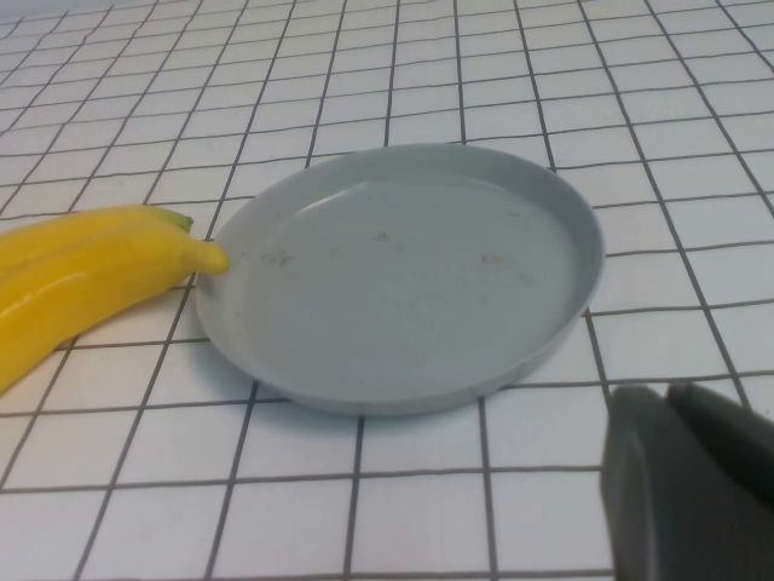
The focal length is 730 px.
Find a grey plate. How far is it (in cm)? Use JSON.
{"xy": [399, 272], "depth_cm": 35.9}
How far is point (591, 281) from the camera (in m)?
0.316
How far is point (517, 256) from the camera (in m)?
0.354
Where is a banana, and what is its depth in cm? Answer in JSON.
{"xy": [85, 285], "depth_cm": 34.3}
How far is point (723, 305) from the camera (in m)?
0.317
